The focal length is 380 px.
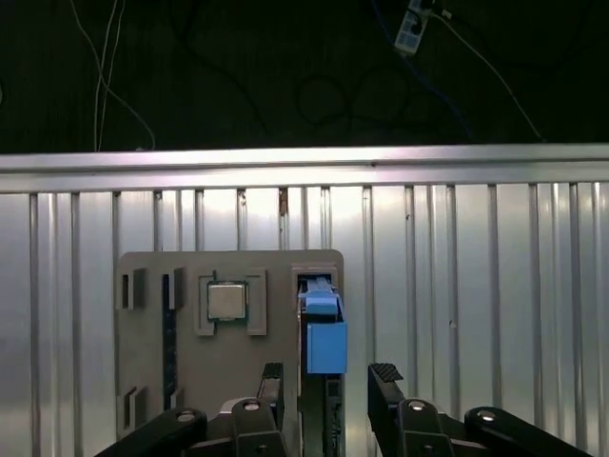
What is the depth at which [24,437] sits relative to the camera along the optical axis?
13.97 inches

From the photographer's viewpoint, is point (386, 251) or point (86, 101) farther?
point (86, 101)

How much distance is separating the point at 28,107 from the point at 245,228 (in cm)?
124.5

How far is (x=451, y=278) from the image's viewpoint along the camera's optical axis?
0.360 metres

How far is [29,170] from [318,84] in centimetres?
97.6

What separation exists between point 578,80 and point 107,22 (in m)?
1.524

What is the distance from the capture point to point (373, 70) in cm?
118.8

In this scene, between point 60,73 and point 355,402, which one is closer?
point 355,402

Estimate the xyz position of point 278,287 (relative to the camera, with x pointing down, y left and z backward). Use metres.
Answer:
(0.049, 0.023, -0.347)

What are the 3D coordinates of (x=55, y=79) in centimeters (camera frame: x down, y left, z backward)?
(-49.8, 79.6, -120.0)

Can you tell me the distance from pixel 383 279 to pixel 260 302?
0.387 feet

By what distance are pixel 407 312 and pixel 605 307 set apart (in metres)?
0.191

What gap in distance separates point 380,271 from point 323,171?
0.109 metres

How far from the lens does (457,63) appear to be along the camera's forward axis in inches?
46.94

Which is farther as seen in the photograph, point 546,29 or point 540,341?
point 546,29

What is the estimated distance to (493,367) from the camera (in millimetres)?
356

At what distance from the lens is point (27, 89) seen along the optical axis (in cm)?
120.1

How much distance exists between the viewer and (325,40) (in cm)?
118.9

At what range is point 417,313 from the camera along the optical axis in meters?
0.357

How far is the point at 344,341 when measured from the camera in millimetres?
197

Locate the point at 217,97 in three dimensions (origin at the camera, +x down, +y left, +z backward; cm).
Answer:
(-43.1, 27.0, -118.8)
